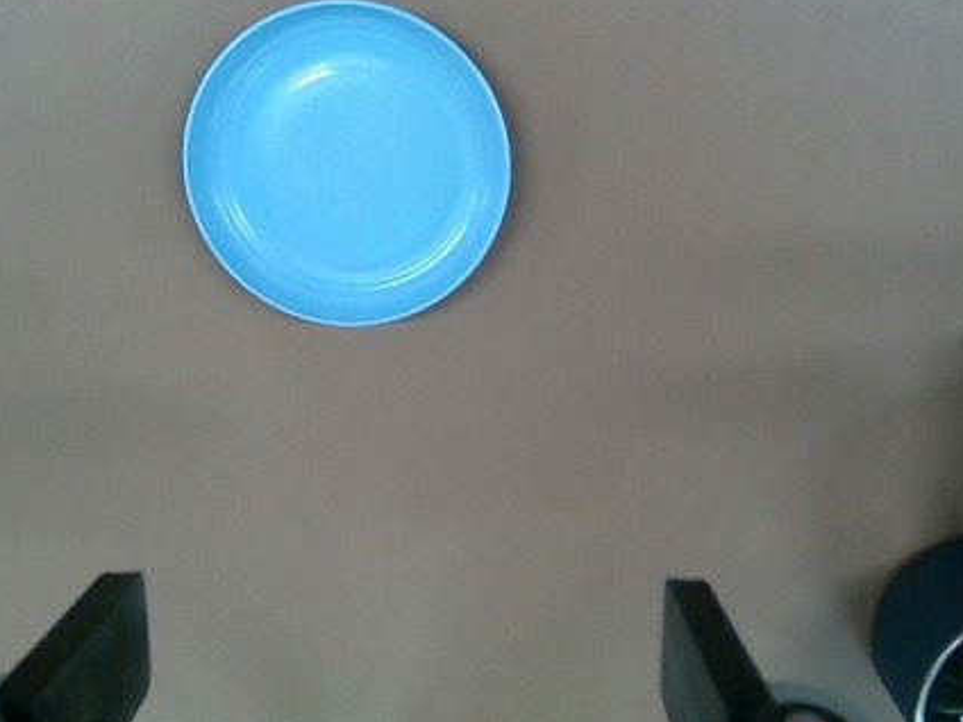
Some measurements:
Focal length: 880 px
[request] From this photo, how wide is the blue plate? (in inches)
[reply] Somewhere near 7.8 inches.
